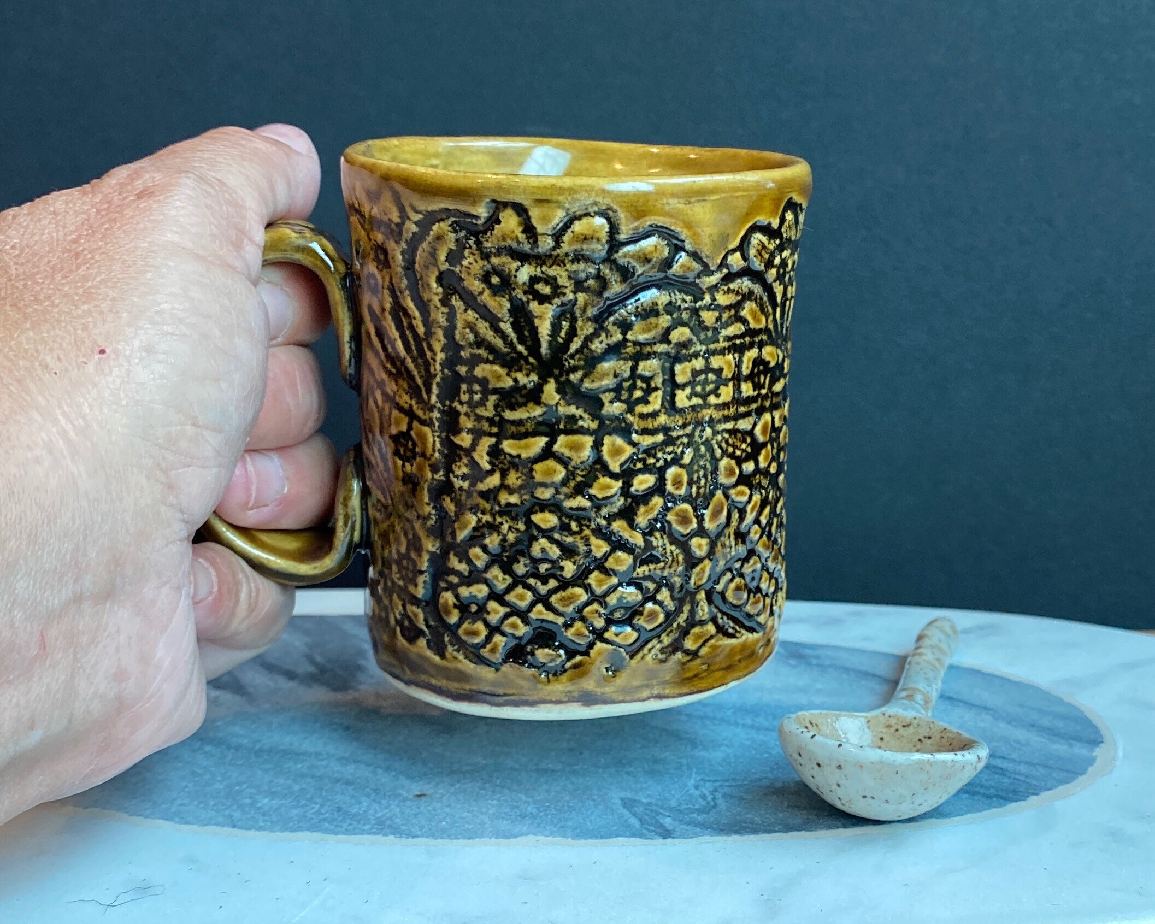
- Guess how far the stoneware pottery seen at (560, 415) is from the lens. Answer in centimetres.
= 35.1
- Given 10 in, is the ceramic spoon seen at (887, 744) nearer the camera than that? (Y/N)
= N
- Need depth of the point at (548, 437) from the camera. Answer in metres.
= 0.352
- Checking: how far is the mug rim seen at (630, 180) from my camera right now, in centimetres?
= 34.0
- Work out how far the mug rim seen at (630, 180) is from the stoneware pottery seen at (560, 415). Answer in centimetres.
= 4.5
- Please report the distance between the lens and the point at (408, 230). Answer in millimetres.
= 351
